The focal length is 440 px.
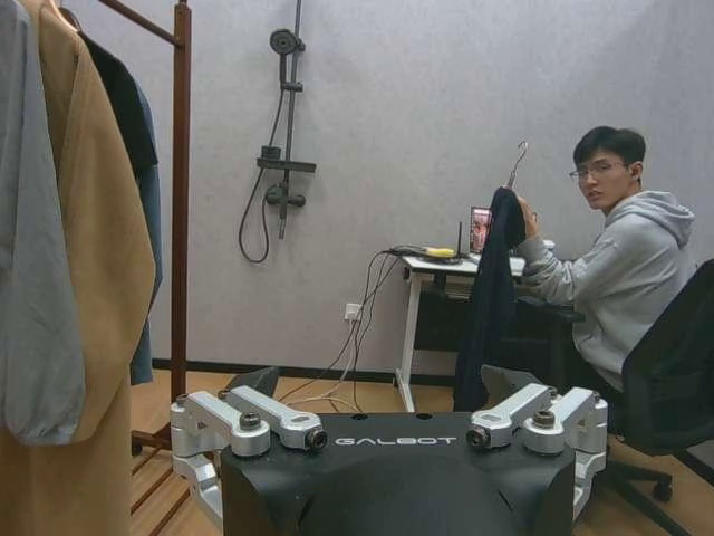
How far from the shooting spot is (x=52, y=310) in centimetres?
59.6

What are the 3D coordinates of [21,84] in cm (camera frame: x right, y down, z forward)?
(-43.5, -24.5, 56.4)

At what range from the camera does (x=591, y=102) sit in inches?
86.27

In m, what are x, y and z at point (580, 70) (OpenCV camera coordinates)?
(1.098, -1.007, 2.160)

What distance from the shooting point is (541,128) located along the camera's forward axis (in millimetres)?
2202

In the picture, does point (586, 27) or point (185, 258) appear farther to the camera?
point (586, 27)

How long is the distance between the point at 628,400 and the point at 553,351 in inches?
9.64

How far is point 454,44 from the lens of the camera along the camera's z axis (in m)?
2.101

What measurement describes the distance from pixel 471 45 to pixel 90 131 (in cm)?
195.1

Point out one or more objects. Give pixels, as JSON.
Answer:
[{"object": "garment", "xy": [491, 295]}]

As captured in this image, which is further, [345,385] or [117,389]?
[345,385]

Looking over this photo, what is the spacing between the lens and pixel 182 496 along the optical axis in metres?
1.360

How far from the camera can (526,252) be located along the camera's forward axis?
53.99 inches

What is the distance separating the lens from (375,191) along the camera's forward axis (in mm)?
2207

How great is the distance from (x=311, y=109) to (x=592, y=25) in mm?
1429

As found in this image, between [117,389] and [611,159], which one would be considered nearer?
[117,389]

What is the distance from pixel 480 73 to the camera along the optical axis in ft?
6.999

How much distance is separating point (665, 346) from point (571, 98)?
150.2 cm
